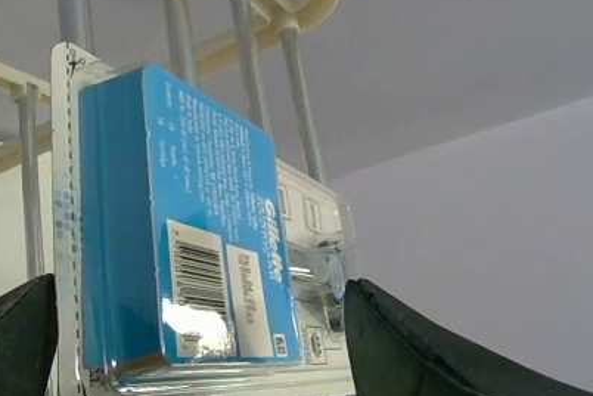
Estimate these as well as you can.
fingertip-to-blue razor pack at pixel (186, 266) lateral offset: left by 0.5 centimetres
